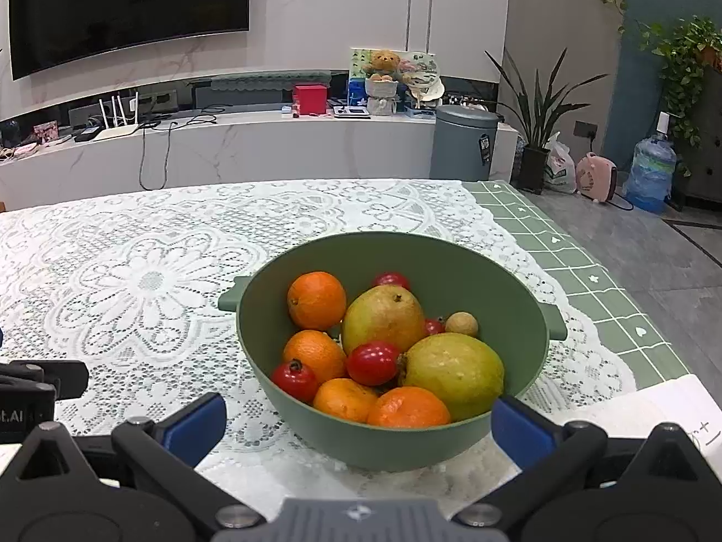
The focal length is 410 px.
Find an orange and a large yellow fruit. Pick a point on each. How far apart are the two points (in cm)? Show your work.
Orange: at (315, 297), depth ≈ 28.5 cm
Large yellow fruit: at (389, 314), depth ≈ 27.7 cm
Difference across the image ≈ 5.1 cm
Depth difference = 28.5 - 27.7 = 0.8 cm
Total distance = √(difference across the image² + depth difference²) = √(5.1² + 0.8²) = 5.2 cm
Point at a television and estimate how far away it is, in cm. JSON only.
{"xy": [89, 3], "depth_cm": 114.8}
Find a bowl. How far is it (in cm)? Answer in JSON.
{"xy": [450, 277], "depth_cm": 32.7}
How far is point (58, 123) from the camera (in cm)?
153.7
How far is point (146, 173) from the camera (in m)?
1.526
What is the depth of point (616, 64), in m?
1.718
